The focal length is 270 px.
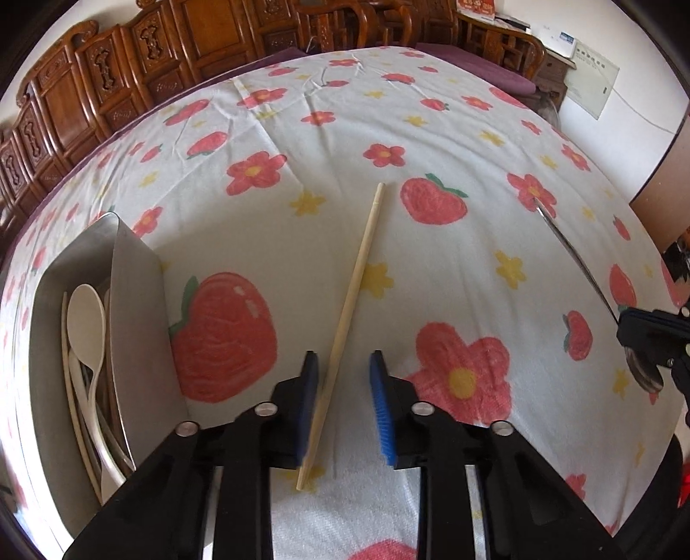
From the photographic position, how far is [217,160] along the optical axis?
8.25 inches

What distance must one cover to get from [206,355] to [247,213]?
103mm

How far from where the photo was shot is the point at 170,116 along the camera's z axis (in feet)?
0.950

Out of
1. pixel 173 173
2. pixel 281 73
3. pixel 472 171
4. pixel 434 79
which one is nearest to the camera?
pixel 472 171

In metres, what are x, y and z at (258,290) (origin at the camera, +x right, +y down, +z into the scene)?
(-0.050, -0.002, 0.150)

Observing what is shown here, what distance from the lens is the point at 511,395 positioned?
117 mm

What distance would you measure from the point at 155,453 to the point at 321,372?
0.293 ft

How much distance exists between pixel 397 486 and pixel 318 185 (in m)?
0.198

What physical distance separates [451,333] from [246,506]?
0.125m

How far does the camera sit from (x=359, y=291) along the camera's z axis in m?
0.147

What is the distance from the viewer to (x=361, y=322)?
0.458ft

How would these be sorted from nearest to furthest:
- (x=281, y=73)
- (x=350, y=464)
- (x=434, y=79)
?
(x=350, y=464) < (x=434, y=79) < (x=281, y=73)

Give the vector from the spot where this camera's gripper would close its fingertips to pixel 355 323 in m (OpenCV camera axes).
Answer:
(0.006, -0.019, 0.009)

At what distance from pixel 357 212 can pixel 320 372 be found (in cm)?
10.5

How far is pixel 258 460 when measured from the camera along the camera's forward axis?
56mm

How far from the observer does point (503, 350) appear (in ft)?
0.421

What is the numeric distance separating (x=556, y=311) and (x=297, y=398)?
16.7 centimetres

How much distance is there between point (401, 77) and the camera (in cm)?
28.8

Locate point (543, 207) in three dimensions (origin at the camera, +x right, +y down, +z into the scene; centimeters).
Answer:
(17.1, -7.4, 17.3)

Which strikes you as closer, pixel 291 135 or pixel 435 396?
pixel 435 396

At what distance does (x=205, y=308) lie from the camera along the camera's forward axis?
0.481 feet

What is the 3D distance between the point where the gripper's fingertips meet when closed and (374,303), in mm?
36

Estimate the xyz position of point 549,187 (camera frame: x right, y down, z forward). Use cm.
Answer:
(19.8, -10.2, 18.5)

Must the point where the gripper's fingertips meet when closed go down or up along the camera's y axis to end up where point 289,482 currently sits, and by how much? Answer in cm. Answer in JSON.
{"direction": "down", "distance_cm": 5.9}

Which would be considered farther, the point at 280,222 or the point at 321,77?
the point at 321,77

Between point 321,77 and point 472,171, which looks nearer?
point 472,171

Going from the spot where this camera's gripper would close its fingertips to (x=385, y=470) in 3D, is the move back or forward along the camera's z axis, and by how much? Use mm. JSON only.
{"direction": "back", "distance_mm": 24}
